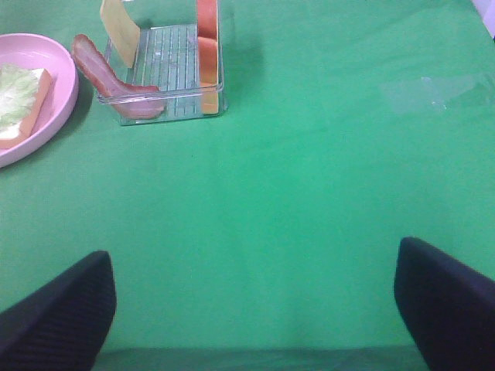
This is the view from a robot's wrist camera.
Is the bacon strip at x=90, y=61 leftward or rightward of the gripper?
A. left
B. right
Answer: A. left
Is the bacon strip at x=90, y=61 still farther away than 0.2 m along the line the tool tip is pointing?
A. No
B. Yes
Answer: B. Yes
